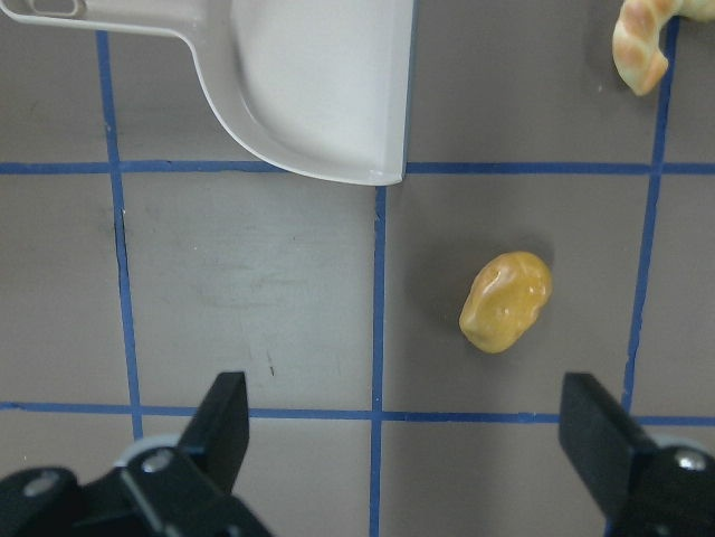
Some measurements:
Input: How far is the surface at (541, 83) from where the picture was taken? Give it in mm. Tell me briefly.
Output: It's 463 mm away.
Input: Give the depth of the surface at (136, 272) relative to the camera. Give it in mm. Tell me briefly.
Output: The depth is 458 mm.
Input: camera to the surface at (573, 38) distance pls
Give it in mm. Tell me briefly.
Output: Roughly 460 mm from the viewpoint.
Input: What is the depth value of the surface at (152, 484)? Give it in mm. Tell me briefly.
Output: Estimated at 92 mm.
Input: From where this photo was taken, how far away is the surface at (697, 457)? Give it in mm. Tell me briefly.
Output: Roughly 101 mm.
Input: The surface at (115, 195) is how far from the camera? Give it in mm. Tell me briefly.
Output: It's 449 mm away.
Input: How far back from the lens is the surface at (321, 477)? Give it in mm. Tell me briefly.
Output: It's roughly 493 mm from the lens.
